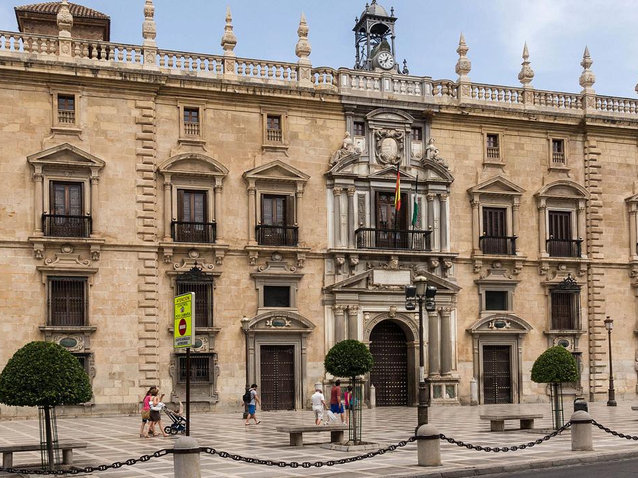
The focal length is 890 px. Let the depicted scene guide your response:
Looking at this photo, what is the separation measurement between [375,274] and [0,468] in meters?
19.7

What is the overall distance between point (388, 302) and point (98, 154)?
11.9m

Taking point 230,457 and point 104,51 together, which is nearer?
point 230,457

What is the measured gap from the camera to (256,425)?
26270 mm

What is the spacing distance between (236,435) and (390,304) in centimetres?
1219

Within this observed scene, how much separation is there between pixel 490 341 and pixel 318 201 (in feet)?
29.0

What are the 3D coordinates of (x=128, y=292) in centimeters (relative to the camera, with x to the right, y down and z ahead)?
(-650, 181, 3064)

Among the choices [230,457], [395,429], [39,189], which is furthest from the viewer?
[39,189]

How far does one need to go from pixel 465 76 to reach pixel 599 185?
7296 millimetres

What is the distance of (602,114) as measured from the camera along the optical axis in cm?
3710

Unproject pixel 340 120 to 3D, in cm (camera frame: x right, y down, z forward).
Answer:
(82, -458, 3421)

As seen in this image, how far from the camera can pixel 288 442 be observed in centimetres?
2116

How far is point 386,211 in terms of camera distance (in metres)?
34.3

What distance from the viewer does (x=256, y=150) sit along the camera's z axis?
108 ft

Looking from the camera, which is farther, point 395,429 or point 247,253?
point 247,253

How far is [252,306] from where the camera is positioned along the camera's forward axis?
32189 millimetres

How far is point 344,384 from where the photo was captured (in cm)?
3249

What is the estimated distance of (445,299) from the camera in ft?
112

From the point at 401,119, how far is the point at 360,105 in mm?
1758

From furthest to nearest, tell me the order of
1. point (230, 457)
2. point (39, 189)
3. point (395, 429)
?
point (39, 189)
point (395, 429)
point (230, 457)

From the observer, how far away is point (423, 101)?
35.0 m

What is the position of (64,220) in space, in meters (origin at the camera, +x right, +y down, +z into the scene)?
(-8.52, -0.61, 30.21)
